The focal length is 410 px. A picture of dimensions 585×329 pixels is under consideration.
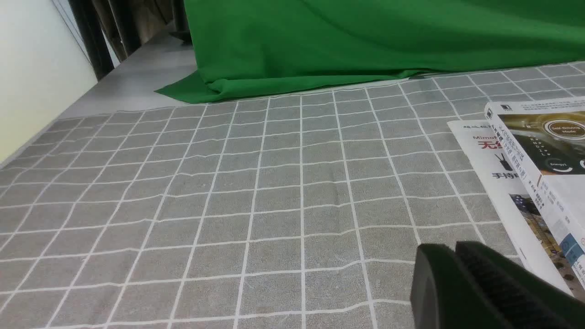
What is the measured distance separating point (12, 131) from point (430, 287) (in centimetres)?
110.4

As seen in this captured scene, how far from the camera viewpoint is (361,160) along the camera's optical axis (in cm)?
45.0

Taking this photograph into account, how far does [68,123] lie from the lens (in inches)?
25.20

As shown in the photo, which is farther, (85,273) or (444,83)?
(444,83)

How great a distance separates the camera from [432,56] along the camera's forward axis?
60.4 cm

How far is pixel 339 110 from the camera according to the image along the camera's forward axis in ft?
1.819

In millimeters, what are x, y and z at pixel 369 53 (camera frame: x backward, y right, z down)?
(-612, 111, -172)

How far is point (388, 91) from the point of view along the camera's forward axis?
58.2 cm

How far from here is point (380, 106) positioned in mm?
548

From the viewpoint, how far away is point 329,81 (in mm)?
621

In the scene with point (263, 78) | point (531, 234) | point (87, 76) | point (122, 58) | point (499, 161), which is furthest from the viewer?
point (87, 76)

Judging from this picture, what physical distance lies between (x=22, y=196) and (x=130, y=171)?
12.3cm

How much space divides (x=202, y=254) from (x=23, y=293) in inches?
6.03

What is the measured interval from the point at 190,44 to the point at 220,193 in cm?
58.5

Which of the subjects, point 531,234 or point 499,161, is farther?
point 499,161

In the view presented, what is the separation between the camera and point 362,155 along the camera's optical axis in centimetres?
45.7

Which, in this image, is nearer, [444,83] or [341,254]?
[341,254]

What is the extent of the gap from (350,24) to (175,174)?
0.322 m

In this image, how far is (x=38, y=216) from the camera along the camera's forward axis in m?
0.444

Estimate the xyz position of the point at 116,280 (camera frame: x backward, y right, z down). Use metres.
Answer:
(-0.350, -0.150, 0.094)

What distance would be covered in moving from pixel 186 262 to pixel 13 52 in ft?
3.025

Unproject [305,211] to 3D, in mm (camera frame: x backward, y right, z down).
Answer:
(-390, 11, 40)

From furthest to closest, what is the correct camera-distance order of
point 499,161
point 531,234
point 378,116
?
point 378,116 > point 499,161 > point 531,234
